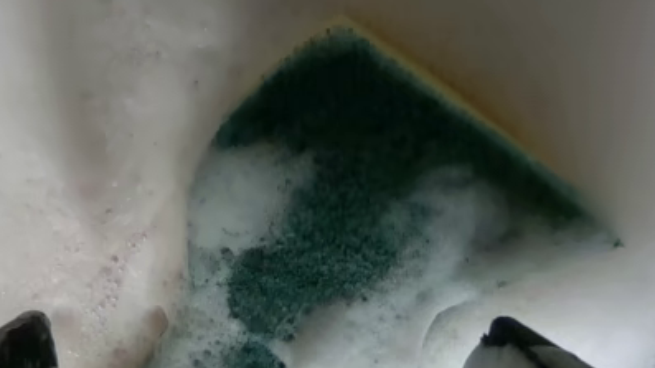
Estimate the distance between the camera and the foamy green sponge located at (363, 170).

98 millimeters.

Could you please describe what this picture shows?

A dark green scouring sponge with a yellowish edge is partly covered in white soap suds on a pale surface, with dark gripper tips at the bottom corners.

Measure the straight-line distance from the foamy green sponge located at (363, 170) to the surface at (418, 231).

17 millimeters.

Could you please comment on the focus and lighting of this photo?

The photo is somewhat soft and blurry, with dim, uneven lighting.

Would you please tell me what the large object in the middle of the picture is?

A green scouring sponge

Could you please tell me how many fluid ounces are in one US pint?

16 US fluid ounces

